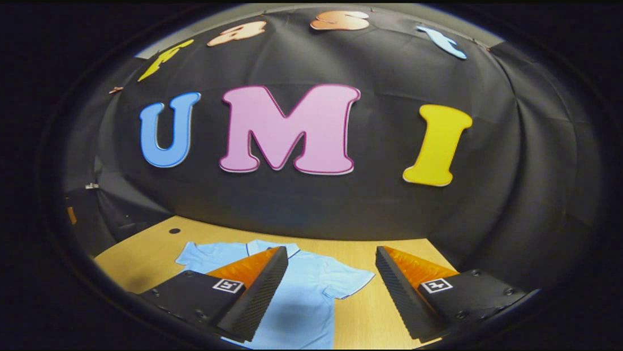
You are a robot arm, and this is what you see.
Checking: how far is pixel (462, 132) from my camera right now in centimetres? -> 34
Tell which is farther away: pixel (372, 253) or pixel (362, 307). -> pixel (372, 253)
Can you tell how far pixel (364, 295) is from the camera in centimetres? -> 30
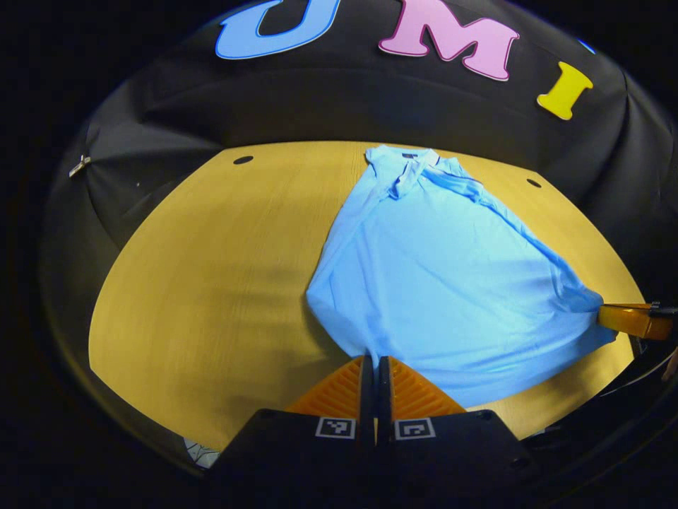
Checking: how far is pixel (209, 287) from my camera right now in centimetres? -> 23
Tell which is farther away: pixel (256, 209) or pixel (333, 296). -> pixel (256, 209)
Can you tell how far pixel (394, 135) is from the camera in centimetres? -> 53
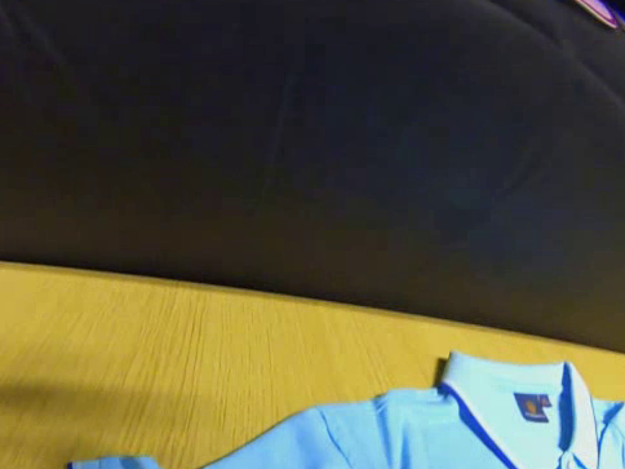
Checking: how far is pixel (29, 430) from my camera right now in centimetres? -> 13
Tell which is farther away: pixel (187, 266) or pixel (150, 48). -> pixel (187, 266)
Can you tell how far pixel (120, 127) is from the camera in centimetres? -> 18
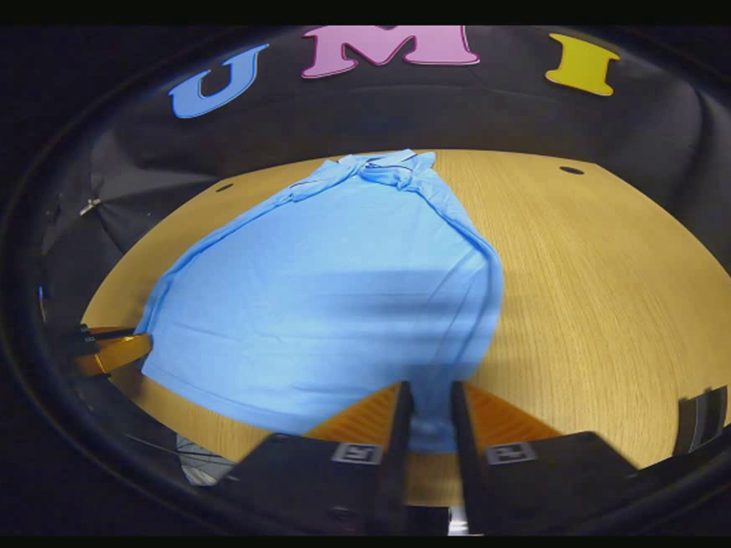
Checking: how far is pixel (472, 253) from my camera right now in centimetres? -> 23
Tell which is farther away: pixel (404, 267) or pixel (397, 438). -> pixel (404, 267)
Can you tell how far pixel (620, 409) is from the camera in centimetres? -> 8
